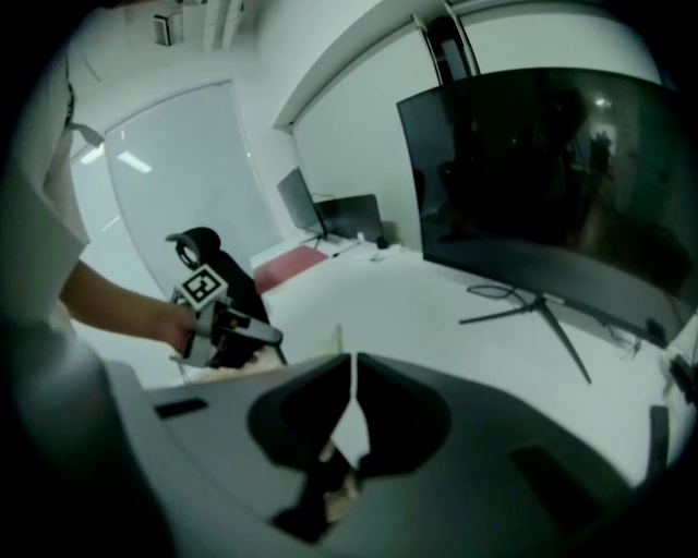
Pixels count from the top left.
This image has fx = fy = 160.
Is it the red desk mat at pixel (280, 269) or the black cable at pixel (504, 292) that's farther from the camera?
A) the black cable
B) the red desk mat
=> B
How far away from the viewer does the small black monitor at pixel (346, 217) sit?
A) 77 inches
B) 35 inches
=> B
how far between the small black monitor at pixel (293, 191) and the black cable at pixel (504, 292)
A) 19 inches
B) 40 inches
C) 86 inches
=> B
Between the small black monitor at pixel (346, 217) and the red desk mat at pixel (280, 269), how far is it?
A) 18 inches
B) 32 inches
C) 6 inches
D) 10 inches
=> A
